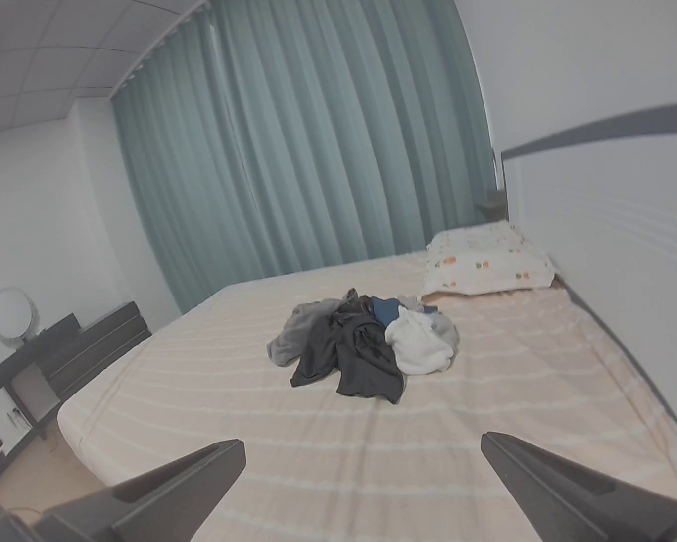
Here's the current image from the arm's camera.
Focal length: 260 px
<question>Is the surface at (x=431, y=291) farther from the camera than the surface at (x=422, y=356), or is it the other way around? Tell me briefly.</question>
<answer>The surface at (x=431, y=291) is further.</answer>
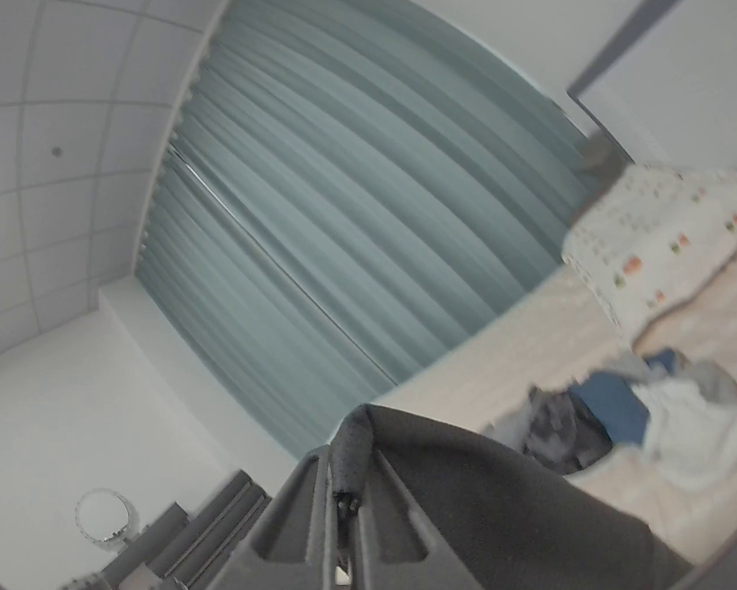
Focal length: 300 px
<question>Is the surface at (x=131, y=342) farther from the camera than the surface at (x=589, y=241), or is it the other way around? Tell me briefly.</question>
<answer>The surface at (x=131, y=342) is further.</answer>
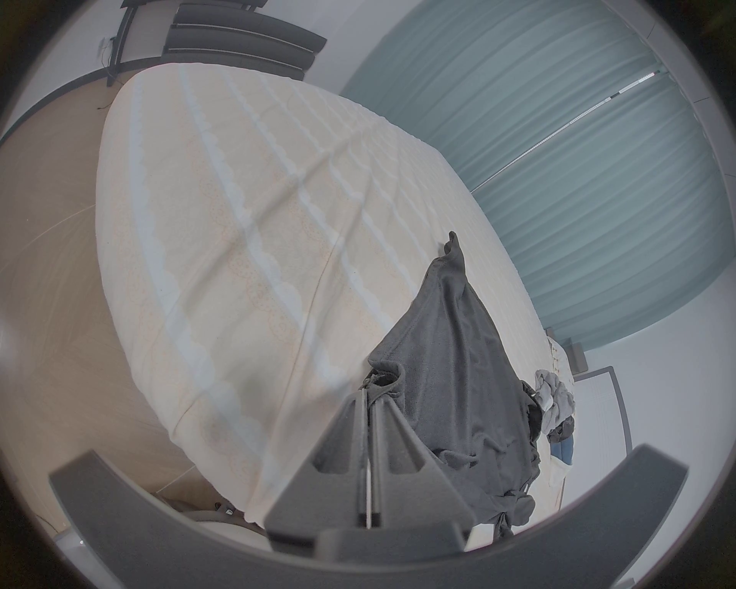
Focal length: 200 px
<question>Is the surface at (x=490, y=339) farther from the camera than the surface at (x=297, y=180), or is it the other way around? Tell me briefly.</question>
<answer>The surface at (x=490, y=339) is further.</answer>
